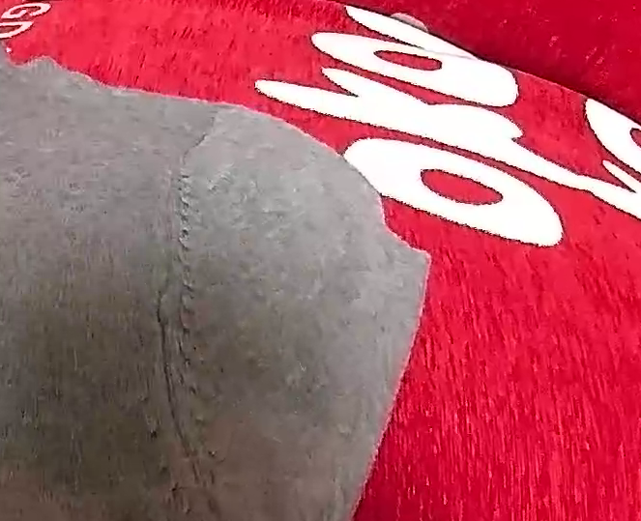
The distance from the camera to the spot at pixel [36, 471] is 11.2 centimeters.
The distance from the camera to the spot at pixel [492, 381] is 22.0 centimeters.
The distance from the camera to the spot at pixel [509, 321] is 24.3 centimeters.
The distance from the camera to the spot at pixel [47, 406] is 12.2 centimeters.
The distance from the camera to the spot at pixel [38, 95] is 21.4 centimeters.
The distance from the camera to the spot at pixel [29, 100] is 21.0 centimeters.
